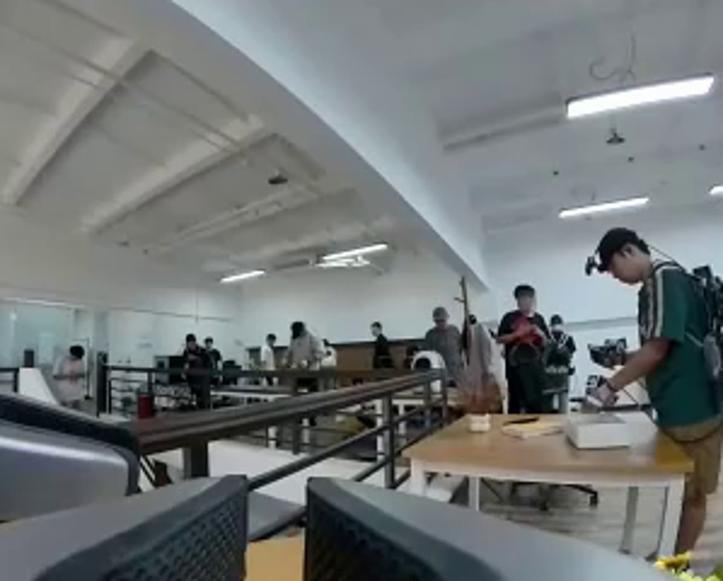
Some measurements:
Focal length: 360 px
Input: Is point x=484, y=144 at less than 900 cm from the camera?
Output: yes
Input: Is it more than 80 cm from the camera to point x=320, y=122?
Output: yes
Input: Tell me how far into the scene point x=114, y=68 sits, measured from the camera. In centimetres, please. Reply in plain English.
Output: The z-distance from the camera to point x=114, y=68 is 224.7 cm.
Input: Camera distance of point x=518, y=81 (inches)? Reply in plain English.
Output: Point x=518, y=81 sits 115.6 in from the camera.
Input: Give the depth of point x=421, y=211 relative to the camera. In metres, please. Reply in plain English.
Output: The distance from the camera to point x=421, y=211 is 2.638 m.
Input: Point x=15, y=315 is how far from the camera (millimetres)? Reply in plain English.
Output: Point x=15, y=315 sits 3889 mm from the camera.
